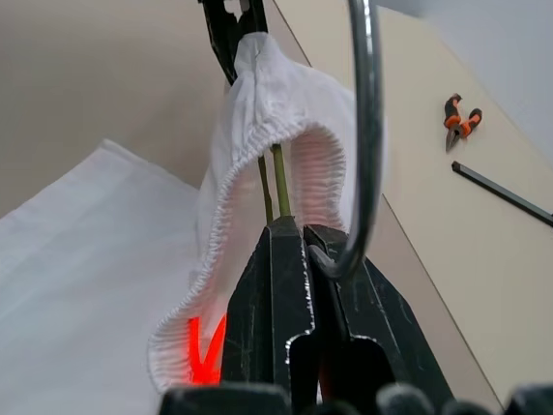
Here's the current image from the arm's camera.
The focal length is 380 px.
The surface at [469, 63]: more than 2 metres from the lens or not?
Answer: No
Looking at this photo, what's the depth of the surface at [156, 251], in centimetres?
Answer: Close to 23 centimetres.
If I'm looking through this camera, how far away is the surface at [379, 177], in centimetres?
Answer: Looks like 6 centimetres.
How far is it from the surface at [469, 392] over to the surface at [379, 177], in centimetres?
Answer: Straight line: 27 centimetres.
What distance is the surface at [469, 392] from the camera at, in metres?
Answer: 0.27 metres or so.
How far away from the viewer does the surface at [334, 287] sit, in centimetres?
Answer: Around 7 centimetres.
